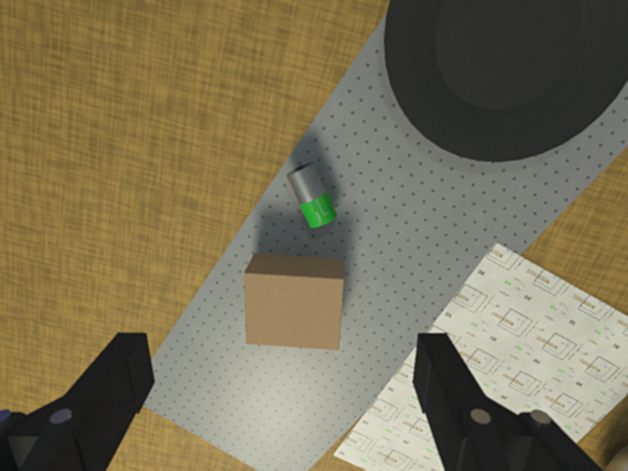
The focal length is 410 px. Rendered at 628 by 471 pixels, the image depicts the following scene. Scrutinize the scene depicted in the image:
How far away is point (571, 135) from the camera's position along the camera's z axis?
317 mm

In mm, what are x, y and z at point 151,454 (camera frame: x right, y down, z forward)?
(-192, 260, 484)

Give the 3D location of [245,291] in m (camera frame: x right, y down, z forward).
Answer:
(-0.059, 0.048, 0.351)

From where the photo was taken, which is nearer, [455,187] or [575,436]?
[455,187]

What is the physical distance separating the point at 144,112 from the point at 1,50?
125mm

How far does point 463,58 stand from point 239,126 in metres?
0.186

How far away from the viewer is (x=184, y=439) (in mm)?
472

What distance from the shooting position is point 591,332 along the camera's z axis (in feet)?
1.280

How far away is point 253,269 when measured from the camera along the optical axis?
352 mm

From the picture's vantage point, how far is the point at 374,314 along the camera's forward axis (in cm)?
40.0

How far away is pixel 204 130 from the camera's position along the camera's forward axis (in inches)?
13.83

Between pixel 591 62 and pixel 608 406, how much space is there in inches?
13.28

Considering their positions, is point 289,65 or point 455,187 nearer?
point 289,65

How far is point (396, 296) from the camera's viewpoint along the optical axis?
391 millimetres

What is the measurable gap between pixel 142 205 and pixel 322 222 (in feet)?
0.557

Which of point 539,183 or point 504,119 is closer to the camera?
point 504,119

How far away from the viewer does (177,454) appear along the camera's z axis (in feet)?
1.578
